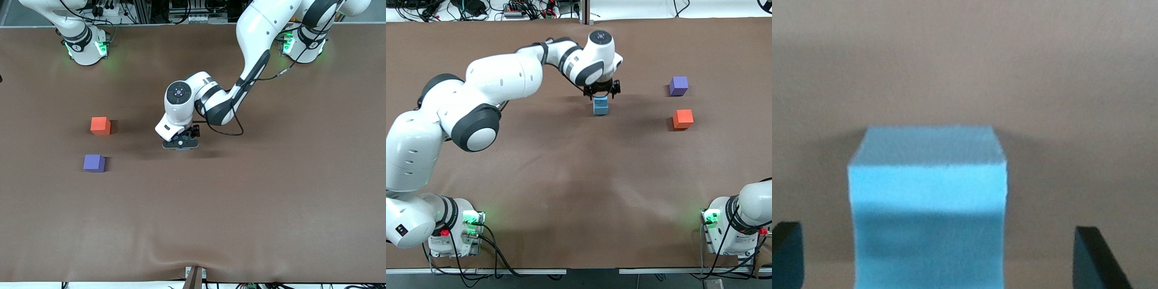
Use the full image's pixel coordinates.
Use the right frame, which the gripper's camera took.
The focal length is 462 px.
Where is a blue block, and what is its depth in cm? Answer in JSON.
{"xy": [927, 235], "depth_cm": 16.3}
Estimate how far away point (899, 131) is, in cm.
20.7
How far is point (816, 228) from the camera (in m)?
0.218
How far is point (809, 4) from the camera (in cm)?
20.3
